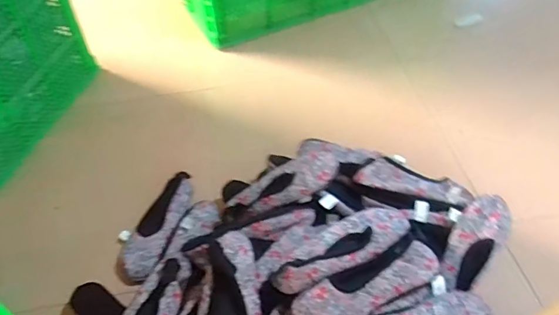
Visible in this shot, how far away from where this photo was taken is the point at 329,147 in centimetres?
102.0

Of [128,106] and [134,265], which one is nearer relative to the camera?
[134,265]

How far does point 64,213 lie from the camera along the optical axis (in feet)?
4.155

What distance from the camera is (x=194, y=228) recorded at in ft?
3.105

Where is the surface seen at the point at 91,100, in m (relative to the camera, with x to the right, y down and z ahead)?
(-0.529, -0.161, 1.313)

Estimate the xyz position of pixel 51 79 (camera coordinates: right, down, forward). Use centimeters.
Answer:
(-60.9, -21.0, 125.0)

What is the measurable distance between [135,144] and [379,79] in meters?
0.788

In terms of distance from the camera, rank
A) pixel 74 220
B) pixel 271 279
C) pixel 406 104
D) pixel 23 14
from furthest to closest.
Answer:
1. pixel 406 104
2. pixel 74 220
3. pixel 23 14
4. pixel 271 279

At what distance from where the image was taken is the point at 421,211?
888 millimetres

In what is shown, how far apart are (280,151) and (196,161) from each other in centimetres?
24.3

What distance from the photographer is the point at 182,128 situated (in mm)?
1346

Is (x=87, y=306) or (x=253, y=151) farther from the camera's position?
(x=253, y=151)

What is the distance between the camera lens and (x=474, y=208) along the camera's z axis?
0.875 metres

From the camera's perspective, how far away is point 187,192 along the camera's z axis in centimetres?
107.7

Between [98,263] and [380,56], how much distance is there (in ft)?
3.531

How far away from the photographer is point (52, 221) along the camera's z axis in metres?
1.254

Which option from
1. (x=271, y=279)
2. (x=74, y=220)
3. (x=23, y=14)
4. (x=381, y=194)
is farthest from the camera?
(x=74, y=220)

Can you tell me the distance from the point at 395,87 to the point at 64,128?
99.1 cm

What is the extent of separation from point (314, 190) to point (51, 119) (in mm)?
806

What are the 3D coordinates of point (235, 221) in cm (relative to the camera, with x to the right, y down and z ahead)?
(-8.8, 12.8, 93.7)

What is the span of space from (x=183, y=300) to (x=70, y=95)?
2.536ft

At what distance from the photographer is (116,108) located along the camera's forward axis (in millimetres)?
1325

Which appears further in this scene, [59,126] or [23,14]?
[59,126]
